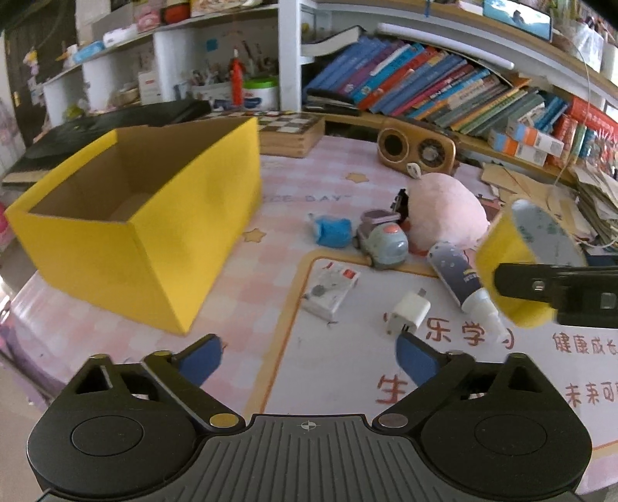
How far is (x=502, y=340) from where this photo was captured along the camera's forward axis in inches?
8.74

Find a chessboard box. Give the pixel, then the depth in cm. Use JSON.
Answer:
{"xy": [290, 129], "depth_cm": 46.1}

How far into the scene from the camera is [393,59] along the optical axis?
48.9 cm

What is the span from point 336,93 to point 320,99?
0.139ft

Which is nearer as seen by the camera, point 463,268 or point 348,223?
point 463,268

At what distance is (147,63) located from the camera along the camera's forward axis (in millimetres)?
782

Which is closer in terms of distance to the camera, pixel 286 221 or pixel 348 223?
pixel 348 223

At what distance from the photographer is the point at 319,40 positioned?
0.47 metres

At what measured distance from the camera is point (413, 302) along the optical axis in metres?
0.22

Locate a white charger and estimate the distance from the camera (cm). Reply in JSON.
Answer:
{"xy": [408, 315], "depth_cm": 21.7}

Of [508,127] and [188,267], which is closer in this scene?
[188,267]

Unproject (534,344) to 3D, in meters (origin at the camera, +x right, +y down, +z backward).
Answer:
(0.225, 0.078, -0.218)

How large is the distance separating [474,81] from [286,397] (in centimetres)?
68.1

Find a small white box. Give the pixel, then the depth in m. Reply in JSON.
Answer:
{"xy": [330, 288], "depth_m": 0.251}

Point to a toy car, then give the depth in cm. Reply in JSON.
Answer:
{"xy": [381, 239], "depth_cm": 27.1}

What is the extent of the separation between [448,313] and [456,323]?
1.3cm

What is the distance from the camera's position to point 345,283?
0.25 m

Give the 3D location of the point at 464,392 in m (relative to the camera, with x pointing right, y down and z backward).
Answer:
(0.049, 0.040, -0.075)

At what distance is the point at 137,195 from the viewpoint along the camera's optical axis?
396mm

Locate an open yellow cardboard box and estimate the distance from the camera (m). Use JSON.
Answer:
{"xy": [155, 239], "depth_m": 0.171}

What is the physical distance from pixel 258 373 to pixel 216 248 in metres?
0.13

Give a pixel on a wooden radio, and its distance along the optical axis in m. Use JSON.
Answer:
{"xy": [417, 149], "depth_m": 0.405}

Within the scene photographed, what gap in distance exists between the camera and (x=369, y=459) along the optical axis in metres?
0.05
